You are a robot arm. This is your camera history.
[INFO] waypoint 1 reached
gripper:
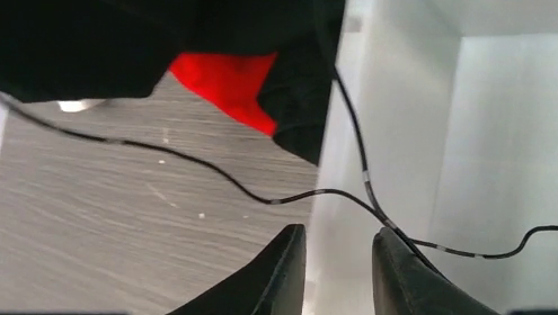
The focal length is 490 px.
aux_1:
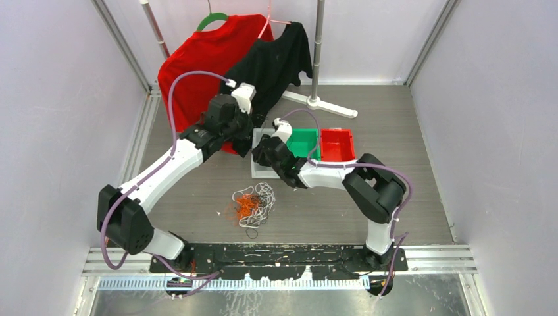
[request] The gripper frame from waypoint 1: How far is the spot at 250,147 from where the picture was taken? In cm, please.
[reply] 29.1 cm from the camera.
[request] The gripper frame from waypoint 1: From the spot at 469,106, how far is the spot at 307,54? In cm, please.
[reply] Just about 8.4 cm.
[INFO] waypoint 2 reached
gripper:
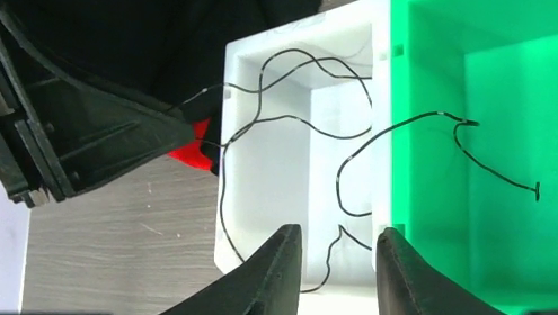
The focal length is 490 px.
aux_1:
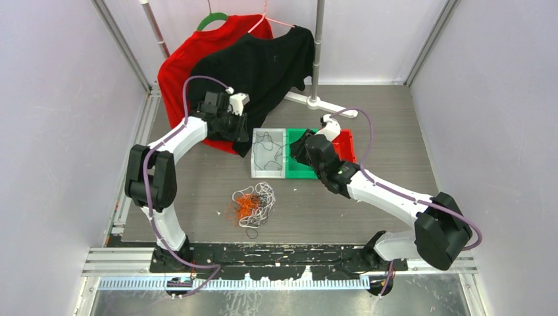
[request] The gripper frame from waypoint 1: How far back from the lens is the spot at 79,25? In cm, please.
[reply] Around 17.7 cm.
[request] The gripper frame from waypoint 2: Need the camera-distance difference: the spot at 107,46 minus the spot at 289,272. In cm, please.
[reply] Roughly 20.3 cm farther from the camera.
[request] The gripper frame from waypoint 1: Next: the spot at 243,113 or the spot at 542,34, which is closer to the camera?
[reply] The spot at 542,34, by the look of it.
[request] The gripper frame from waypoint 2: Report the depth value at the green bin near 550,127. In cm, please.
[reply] It's about 25.1 cm away.
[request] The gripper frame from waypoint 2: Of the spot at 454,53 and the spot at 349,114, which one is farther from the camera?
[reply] Probably the spot at 349,114.
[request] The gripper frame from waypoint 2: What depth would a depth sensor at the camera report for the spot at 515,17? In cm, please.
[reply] The depth is 24.3 cm.
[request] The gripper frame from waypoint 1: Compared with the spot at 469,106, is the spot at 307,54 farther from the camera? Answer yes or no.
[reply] Yes.
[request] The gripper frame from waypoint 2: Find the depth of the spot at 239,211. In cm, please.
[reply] 30.6 cm from the camera.
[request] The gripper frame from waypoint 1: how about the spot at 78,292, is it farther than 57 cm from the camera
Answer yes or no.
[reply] No.
